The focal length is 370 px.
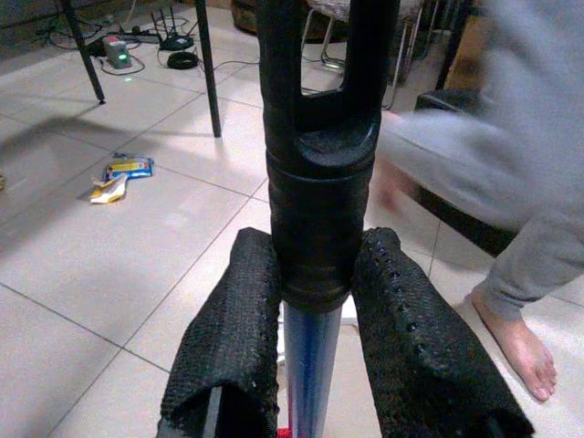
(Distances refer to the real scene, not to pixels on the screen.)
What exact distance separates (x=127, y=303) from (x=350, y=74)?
2.853ft

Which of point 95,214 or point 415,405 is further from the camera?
point 95,214

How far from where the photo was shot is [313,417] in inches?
6.21

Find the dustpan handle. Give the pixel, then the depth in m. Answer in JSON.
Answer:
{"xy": [315, 138], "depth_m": 0.072}

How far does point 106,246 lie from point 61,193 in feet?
0.935

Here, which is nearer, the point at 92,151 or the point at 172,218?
the point at 172,218

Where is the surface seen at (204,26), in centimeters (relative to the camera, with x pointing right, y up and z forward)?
(-26.2, 55.1, 107.7)

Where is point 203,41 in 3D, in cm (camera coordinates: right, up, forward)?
(-27.2, 51.8, 110.5)

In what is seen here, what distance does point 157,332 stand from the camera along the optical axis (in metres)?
0.770

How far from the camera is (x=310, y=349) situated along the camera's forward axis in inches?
4.85

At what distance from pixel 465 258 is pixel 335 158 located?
38.85 inches

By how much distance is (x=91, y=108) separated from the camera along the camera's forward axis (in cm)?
145.3

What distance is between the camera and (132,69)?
1744 mm

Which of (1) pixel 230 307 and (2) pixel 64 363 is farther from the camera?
(2) pixel 64 363

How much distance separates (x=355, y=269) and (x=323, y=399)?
0.085 metres

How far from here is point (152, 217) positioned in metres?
1.015

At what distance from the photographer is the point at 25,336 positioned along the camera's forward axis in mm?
752

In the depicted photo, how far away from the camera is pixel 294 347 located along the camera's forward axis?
12.5 cm
